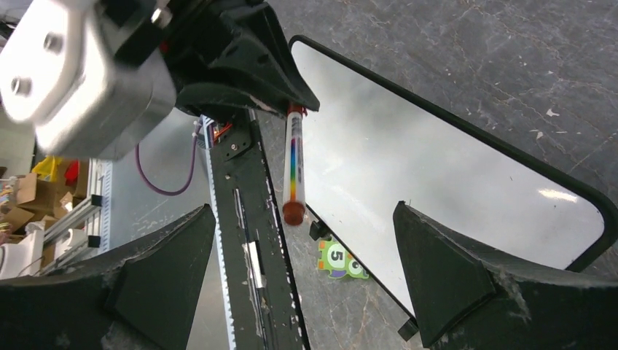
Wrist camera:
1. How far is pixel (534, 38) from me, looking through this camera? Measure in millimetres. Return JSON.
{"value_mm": 345}
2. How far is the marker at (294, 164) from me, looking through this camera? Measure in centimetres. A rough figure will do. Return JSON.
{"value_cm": 16}
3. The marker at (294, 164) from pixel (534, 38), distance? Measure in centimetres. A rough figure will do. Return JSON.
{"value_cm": 35}
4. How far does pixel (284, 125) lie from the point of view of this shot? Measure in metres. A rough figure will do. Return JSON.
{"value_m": 0.52}
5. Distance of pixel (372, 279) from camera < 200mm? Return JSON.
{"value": false}
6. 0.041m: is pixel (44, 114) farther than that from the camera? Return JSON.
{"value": true}
